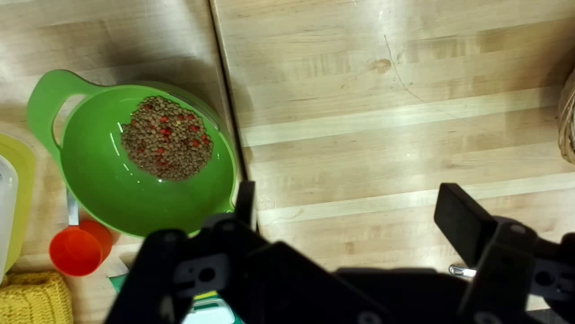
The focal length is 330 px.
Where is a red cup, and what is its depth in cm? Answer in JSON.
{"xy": [81, 245], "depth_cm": 48.3}
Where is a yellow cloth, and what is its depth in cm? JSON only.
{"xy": [34, 293], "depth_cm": 49.0}
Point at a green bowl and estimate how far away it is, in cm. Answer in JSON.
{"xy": [140, 204], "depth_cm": 42.2}
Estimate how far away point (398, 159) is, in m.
0.455
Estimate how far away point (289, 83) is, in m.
0.403
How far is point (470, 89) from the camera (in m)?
0.413
